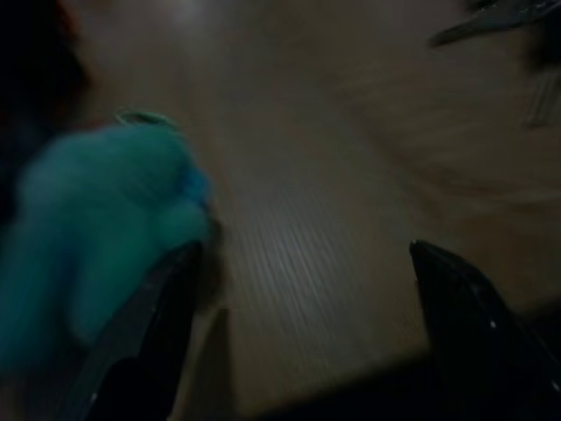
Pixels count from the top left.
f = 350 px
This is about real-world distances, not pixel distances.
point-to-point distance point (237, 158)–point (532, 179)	12.9 cm
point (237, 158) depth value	17.6 cm
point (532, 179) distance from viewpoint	14.0 cm
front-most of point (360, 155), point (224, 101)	point (360, 155)
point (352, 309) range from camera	12.1 cm
